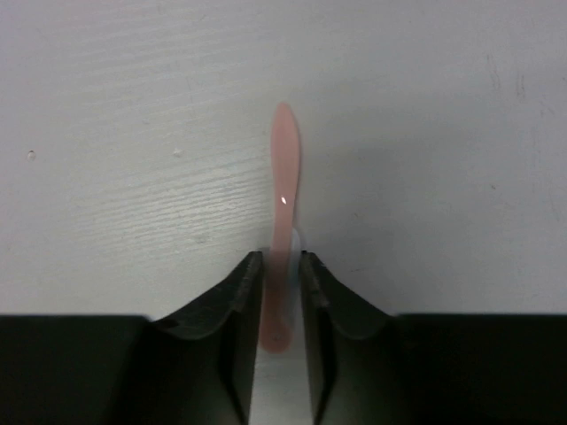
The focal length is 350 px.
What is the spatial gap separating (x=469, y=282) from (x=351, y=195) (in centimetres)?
6.3

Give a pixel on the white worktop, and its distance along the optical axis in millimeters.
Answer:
(106, 133), 151 millimeters

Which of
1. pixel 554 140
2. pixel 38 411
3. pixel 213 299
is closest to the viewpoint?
pixel 38 411

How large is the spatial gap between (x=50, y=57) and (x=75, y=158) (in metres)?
0.045

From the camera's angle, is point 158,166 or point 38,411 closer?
point 38,411

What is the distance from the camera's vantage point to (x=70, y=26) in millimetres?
150

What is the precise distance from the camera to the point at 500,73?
0.474ft

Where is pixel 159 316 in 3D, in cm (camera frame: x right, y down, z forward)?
(-5.3, 4.7, 15.4)

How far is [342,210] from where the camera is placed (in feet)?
0.489

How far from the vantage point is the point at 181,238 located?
0.498 feet

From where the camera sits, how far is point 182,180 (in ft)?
0.495

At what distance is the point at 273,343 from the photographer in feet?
0.499

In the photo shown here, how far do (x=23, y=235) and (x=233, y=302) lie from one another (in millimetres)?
122

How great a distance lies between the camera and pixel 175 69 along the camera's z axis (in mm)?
149

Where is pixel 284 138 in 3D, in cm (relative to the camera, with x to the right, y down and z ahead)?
(0.2, -3.1, 14.9)

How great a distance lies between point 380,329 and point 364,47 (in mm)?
141

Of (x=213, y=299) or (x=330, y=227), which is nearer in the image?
(x=213, y=299)

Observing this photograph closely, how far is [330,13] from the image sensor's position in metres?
0.146
